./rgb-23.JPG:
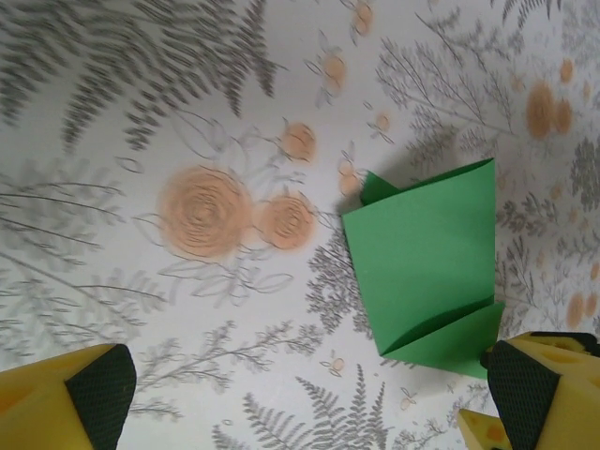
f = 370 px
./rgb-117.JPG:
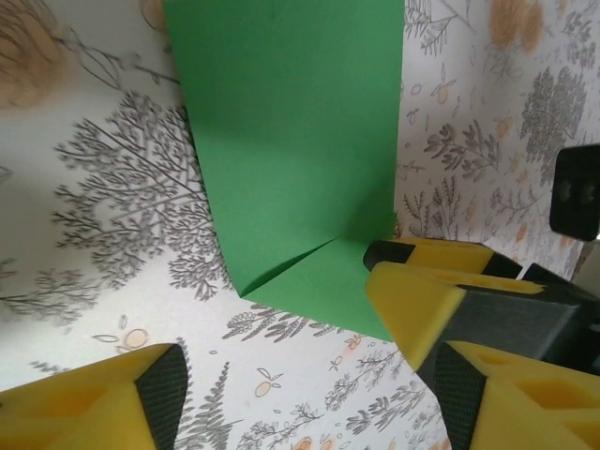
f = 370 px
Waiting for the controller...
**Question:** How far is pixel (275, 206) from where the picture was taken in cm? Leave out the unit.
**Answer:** 14.5

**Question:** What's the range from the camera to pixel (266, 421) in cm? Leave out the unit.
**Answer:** 18.2

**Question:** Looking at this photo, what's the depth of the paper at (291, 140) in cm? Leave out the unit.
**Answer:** 14.0

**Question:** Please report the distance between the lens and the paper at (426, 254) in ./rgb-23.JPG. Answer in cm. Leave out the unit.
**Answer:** 22.5

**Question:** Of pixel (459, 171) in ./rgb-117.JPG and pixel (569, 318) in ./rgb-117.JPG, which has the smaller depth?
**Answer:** pixel (569, 318) in ./rgb-117.JPG

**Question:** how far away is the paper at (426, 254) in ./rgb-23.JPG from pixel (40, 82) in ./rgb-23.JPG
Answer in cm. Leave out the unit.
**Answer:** 20.6

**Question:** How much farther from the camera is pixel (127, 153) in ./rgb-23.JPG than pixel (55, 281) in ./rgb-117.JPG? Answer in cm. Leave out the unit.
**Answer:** 3.8

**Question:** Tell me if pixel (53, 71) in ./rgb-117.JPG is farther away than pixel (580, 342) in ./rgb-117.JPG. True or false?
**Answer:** False

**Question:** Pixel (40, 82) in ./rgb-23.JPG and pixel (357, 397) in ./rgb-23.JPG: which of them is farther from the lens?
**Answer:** pixel (357, 397) in ./rgb-23.JPG

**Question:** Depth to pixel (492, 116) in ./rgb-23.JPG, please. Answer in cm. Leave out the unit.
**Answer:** 26.5

